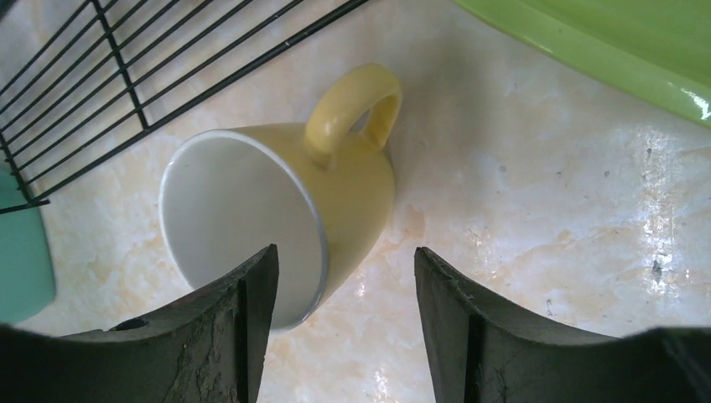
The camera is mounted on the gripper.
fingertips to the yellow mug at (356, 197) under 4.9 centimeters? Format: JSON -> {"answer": true}
